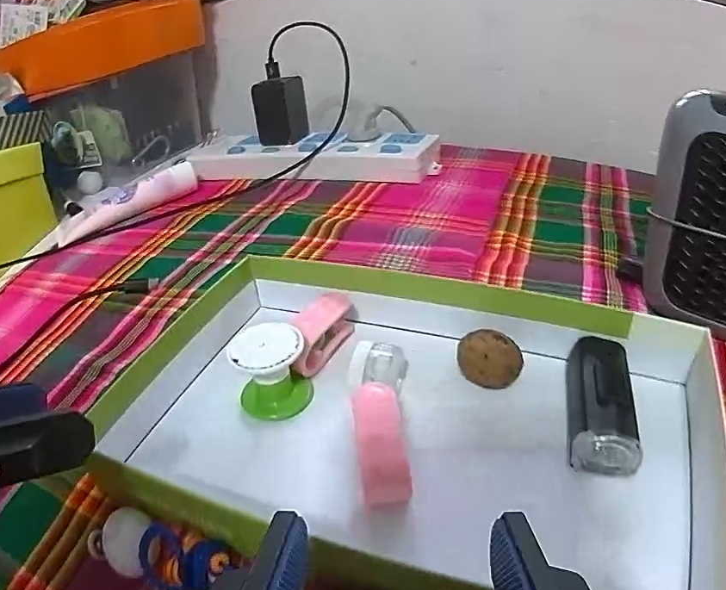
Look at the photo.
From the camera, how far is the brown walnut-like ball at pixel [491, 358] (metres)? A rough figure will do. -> 0.22m
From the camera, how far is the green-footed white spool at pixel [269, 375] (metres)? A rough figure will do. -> 0.22m
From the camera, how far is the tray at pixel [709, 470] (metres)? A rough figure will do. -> 0.16m
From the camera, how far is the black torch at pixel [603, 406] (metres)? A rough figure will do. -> 0.19m
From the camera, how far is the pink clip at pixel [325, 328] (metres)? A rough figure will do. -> 0.25m
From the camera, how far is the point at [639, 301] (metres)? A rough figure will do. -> 0.28m
